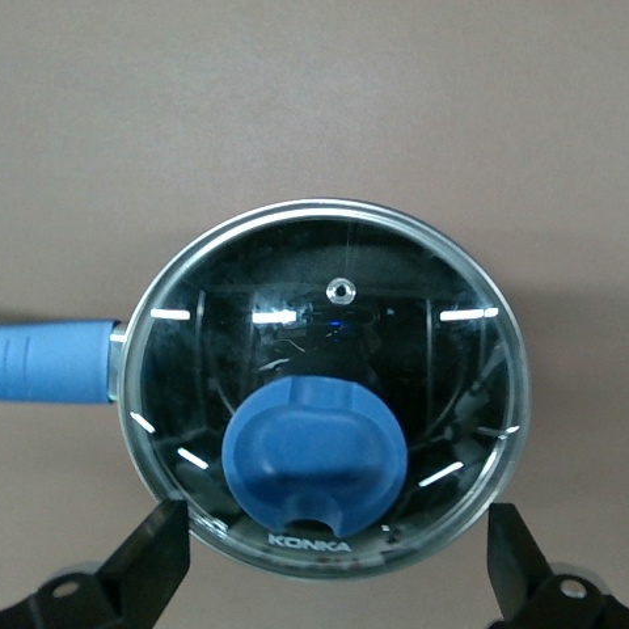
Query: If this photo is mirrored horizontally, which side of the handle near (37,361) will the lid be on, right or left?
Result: left
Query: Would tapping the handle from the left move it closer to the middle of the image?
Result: yes
